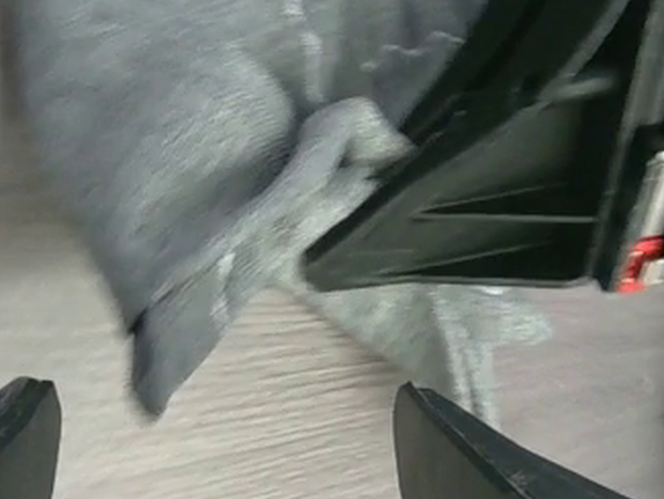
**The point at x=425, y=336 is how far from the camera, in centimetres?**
It's 26.3 centimetres away.

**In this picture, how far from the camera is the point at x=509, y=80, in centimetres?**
It's about 20.5 centimetres away.

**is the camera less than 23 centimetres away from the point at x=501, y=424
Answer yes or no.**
No

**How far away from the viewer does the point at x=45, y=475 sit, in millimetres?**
Around 133 millimetres.

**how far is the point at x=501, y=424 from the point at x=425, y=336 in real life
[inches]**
Roughly 4.8 inches.

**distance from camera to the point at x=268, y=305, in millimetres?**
I'd estimate 248 millimetres.

